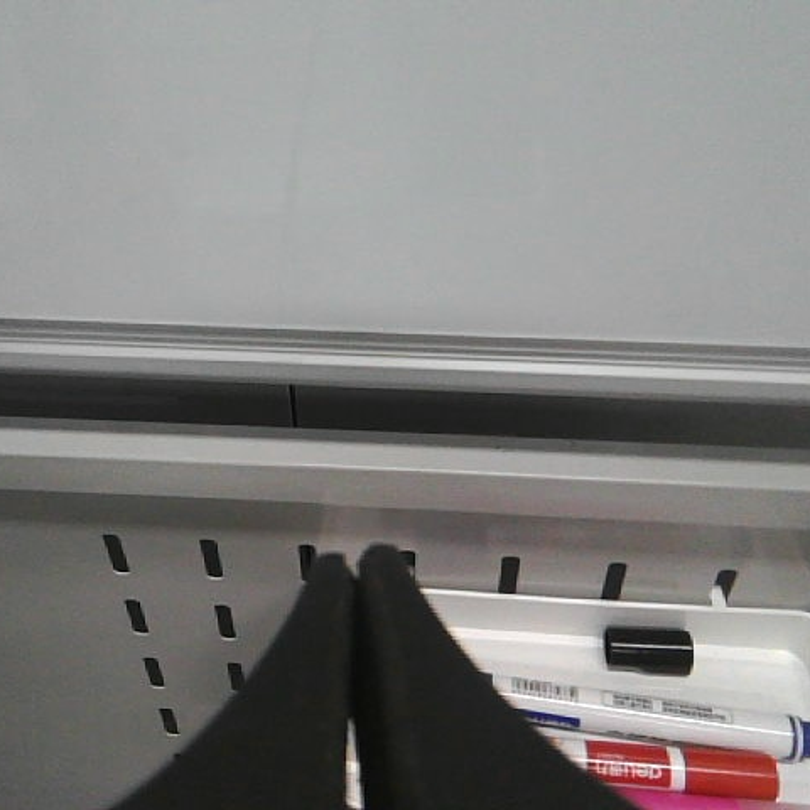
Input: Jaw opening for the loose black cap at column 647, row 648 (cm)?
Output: 1.8 cm.
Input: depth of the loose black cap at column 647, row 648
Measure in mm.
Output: 319 mm.
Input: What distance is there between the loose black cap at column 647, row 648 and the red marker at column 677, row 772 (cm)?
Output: 4.7 cm.
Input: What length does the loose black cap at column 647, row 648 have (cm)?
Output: 3.2 cm.
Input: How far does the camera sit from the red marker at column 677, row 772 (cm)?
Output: 28.4 cm.
